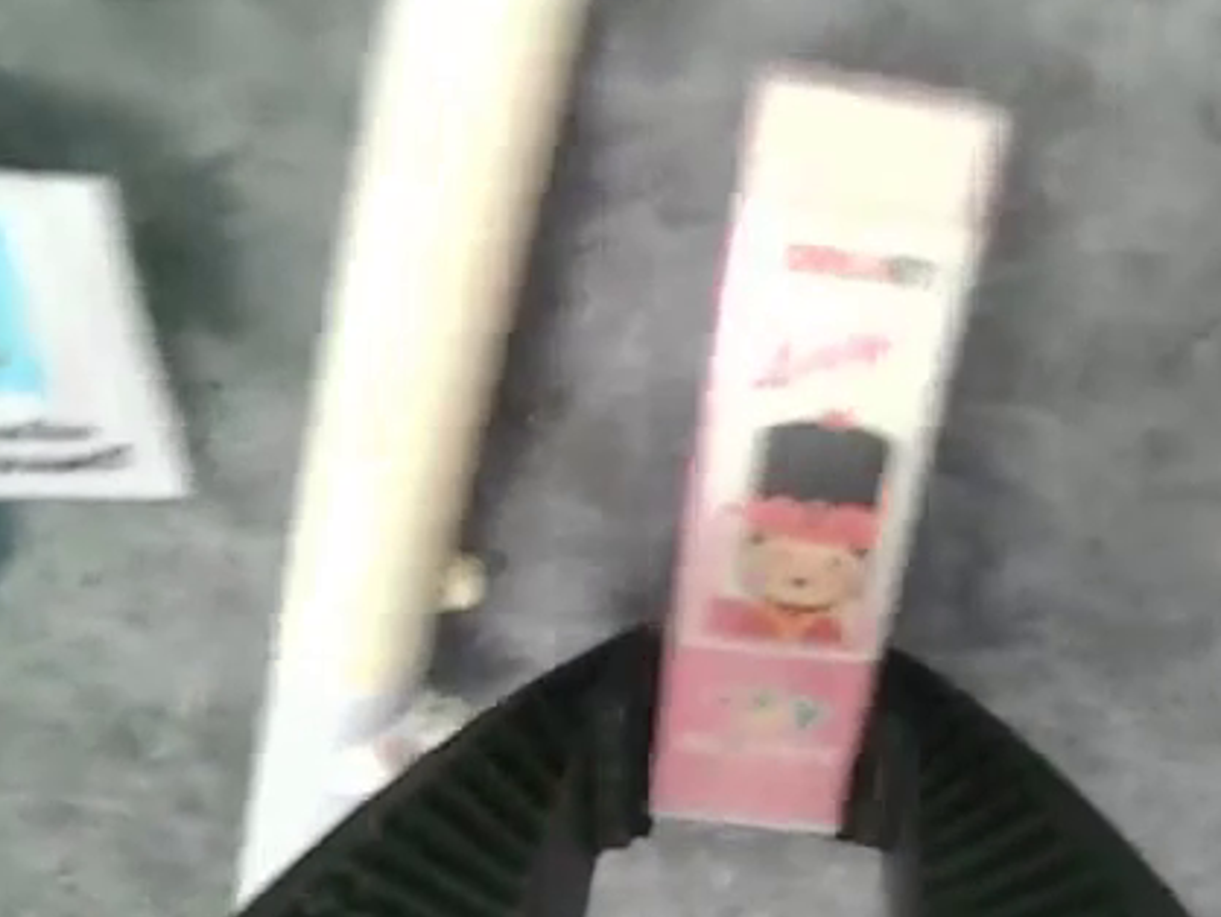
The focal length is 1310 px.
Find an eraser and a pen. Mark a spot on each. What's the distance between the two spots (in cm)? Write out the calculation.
Eraser: pixel (831, 419), depth ≈ 9.2 cm
Pen: pixel (454, 267), depth ≈ 9.3 cm
Gap in the image plane ≈ 2.9 cm
Depth gap = 9.3 - 9.2 = 0.1 cm
Distance = √(gap in the image plane² + depth gap²) = √(2.9² + 0.1²) = 2.9 cm
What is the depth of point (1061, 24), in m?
0.095
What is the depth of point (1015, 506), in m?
0.112
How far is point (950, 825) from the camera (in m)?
0.102
